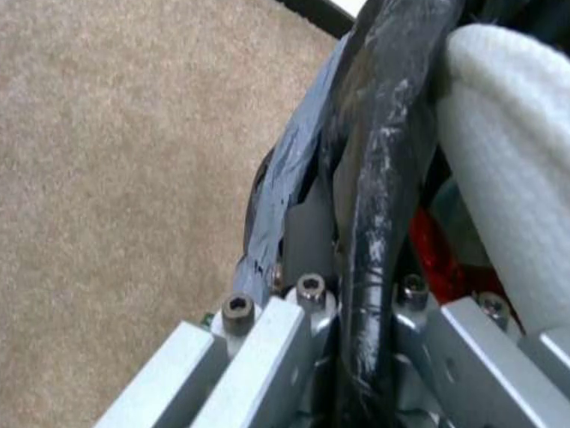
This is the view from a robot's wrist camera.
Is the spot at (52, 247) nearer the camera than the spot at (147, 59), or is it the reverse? The spot at (52, 247)
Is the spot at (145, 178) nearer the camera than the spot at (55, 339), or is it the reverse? The spot at (55, 339)
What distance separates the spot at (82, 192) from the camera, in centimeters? 44.8cm
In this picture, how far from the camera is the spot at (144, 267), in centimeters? 45.7cm
